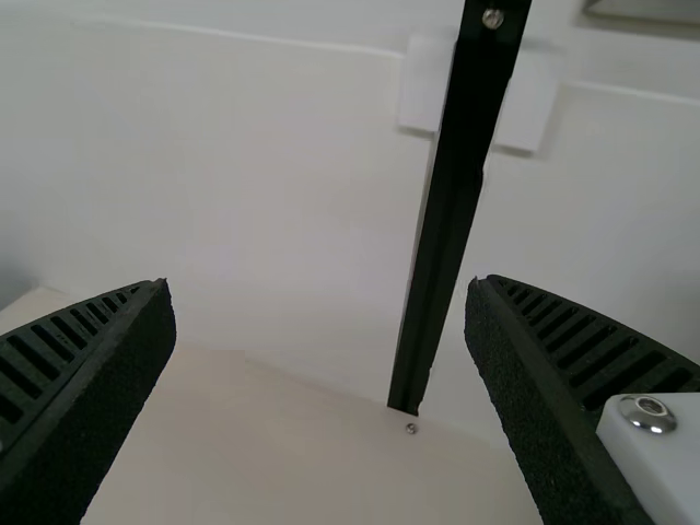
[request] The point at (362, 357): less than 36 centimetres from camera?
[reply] No
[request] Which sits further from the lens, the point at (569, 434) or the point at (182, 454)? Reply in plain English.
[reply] The point at (182, 454) sits farther back.
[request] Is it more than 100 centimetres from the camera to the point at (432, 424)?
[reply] No
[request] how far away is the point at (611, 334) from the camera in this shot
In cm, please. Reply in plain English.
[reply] Close to 8.4 centimetres.
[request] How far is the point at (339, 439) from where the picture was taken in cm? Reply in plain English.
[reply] Estimated at 49.7 centimetres.
